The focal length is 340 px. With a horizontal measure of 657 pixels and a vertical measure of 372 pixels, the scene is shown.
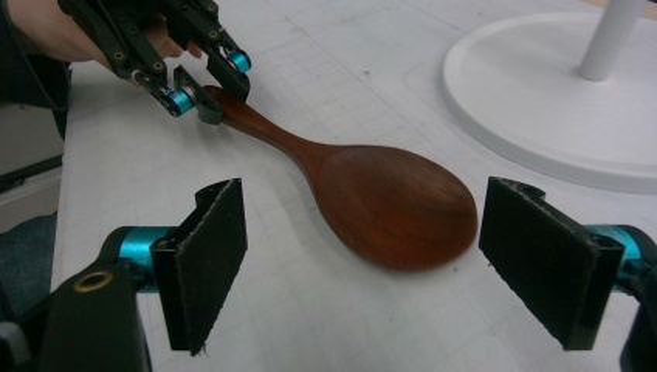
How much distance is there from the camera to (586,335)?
2.70 inches

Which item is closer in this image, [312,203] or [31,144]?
[312,203]

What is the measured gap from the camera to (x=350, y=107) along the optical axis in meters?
0.268

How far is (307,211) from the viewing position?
0.672 feet

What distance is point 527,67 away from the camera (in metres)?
0.260

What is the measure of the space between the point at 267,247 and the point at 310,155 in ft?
0.197

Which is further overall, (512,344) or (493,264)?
(512,344)

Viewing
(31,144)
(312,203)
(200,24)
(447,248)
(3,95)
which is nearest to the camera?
(447,248)

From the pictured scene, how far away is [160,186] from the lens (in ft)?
0.769

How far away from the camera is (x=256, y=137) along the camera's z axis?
23.9cm

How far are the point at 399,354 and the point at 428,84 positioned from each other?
21.0 centimetres

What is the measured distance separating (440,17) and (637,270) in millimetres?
352

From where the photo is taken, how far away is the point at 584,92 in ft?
0.761

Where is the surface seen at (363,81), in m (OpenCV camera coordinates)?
(0.030, -0.090, 0.292)

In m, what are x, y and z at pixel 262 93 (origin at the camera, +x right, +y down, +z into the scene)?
(-0.059, -0.081, 0.297)

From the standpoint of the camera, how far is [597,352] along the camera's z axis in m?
0.138

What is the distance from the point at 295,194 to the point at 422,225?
0.270 ft

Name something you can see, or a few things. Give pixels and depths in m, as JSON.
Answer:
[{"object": "bowl", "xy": [395, 205], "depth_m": 0.180}]
